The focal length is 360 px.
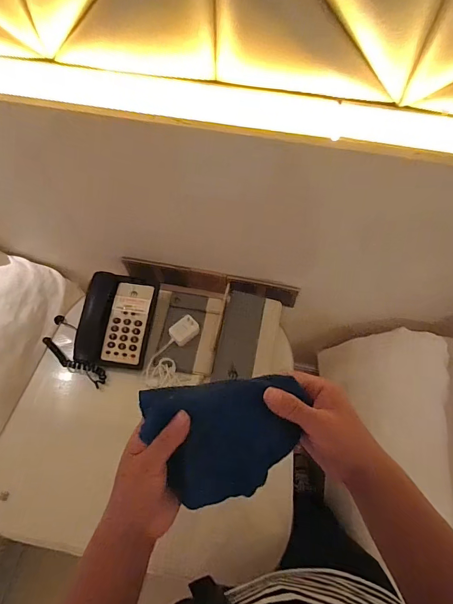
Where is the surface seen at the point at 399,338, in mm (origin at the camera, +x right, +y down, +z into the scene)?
(383, 79, 805)

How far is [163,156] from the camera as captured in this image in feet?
3.127

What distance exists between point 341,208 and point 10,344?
0.893 m

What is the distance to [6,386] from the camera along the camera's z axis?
2.813 ft

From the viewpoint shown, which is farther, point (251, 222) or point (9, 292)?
point (251, 222)

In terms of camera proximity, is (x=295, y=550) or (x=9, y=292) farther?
(x=295, y=550)

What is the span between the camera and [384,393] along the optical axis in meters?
0.799

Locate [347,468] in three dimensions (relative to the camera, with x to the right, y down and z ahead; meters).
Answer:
(0.104, 0.143, 0.313)

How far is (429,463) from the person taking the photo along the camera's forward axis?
72.9cm

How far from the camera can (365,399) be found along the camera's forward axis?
831 mm

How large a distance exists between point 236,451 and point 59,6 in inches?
24.71

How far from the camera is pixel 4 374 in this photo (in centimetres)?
85.5

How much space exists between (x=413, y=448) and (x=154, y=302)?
62.7 cm

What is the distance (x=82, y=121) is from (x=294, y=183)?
54.1 cm

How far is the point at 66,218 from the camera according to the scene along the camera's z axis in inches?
36.35

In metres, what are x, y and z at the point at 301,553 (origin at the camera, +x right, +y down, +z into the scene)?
(0.195, 0.653, 0.948)

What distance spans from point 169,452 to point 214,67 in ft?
1.768

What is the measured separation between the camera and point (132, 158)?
3.042 feet

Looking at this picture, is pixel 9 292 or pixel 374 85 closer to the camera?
pixel 374 85

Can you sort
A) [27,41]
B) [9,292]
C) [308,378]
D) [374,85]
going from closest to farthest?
1. [308,378]
2. [374,85]
3. [27,41]
4. [9,292]

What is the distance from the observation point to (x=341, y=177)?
0.935 m

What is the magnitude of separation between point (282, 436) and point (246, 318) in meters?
0.494

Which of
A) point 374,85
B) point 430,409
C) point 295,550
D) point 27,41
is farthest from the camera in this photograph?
point 295,550
